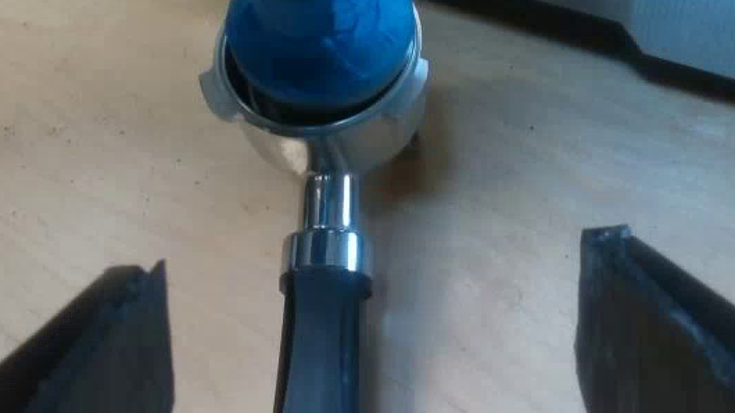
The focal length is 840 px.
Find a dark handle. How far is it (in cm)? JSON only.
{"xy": [318, 376], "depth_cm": 21.6}
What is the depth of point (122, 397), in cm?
9.5
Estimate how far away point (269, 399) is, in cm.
24.8
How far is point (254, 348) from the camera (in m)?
0.258
